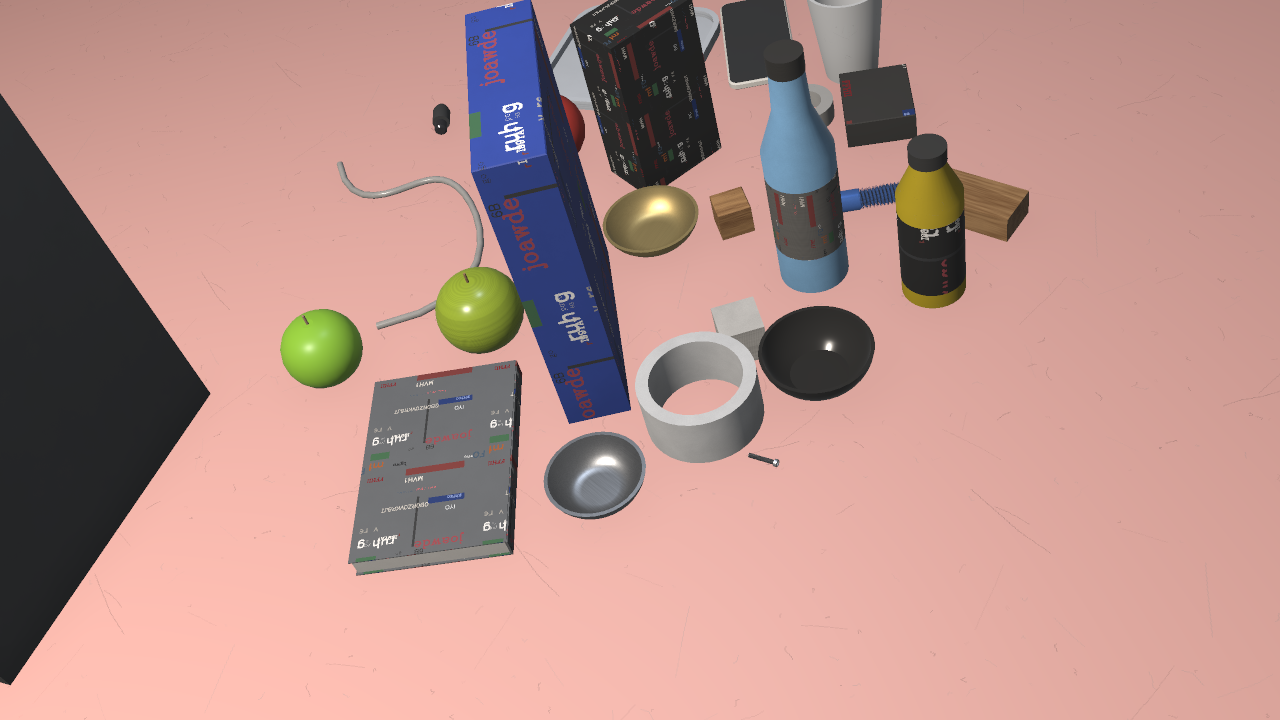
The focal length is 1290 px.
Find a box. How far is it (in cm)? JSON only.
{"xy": [648, 87], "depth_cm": 116.5}
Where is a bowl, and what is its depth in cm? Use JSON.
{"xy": [595, 475], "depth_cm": 102.7}
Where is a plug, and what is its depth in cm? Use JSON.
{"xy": [441, 118], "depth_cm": 137.2}
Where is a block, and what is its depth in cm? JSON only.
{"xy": [740, 323], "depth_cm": 105.9}
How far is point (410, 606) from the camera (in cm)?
98.5
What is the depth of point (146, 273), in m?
1.323
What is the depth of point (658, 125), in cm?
119.8
